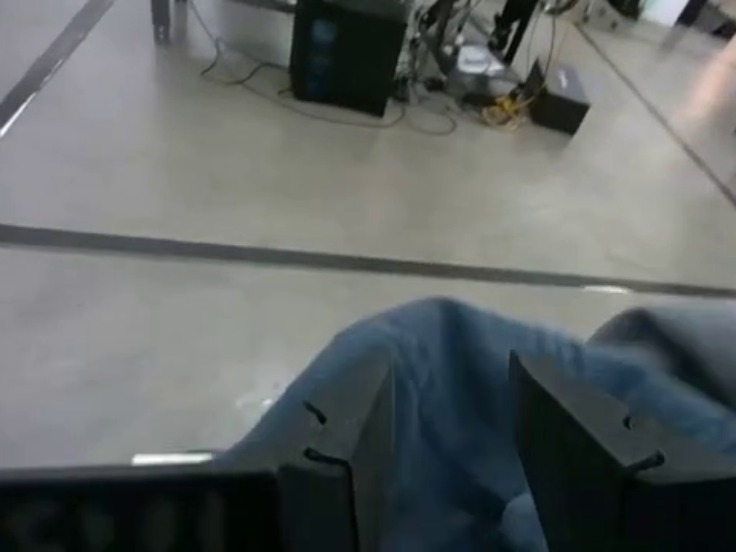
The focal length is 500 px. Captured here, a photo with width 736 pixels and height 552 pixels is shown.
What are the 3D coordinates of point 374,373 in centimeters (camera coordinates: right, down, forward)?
(0.1, 1.8, 9.0)

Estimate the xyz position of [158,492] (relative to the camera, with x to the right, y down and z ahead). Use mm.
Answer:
(-15, 16, 37)

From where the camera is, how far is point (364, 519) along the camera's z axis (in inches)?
2.65

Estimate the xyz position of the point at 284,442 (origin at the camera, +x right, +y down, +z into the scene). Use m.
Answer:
(-0.011, 0.022, 0.066)

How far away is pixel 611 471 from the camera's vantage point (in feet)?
0.193

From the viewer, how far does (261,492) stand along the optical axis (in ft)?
0.120

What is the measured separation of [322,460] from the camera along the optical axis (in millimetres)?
61

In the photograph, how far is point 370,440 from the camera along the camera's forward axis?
0.072 m

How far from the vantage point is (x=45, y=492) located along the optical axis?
0.038m

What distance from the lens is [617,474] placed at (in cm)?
5.7

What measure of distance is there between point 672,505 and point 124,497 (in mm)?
50

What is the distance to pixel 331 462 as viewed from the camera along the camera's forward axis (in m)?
0.060

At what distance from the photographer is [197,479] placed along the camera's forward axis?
0.036 meters
